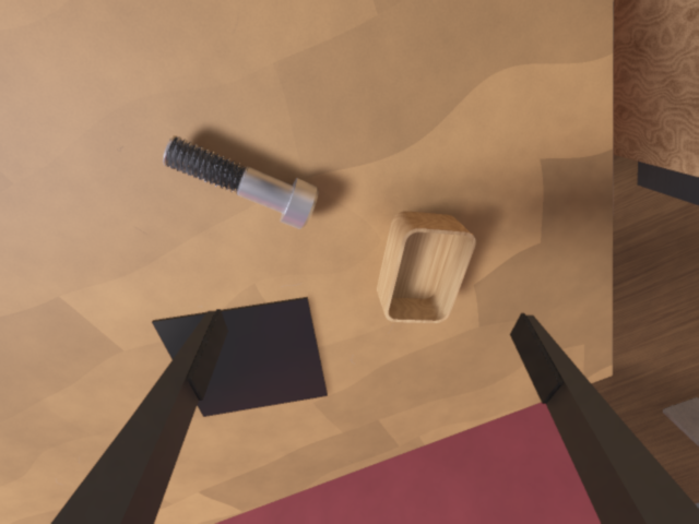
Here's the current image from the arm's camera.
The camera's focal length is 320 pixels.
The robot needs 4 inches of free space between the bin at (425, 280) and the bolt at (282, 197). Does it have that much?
nope
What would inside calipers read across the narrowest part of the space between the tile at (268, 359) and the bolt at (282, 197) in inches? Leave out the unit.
2
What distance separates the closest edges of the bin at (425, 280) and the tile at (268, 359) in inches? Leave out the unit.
2
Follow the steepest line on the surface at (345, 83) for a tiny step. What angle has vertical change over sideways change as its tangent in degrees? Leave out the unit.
0
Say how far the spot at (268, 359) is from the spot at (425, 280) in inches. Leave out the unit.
5
